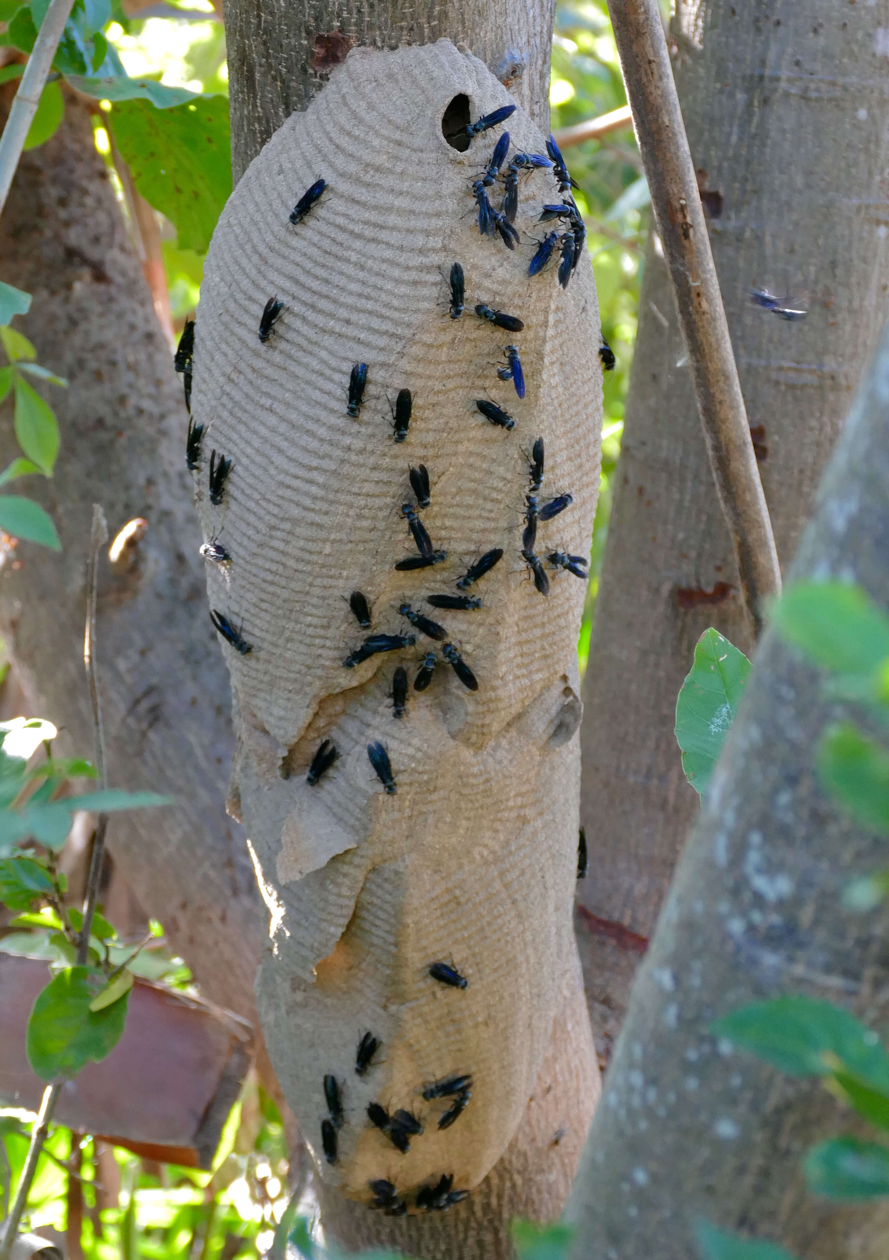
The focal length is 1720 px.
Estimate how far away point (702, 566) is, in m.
1.010
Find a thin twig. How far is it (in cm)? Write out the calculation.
Position in the image: (95, 723)
Opposite edges: (0, 1259), (95, 503)
Size in pixels = sqrt((95 - 0)**2 + (1259 - 503)**2) = 762 px
True size ~ 38.0 cm
Distance = focal length * true size / size in pixels = 1720 * 38.0 / 762 = 85.8 cm
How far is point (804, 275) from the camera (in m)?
0.961
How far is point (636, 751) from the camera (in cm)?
104.1
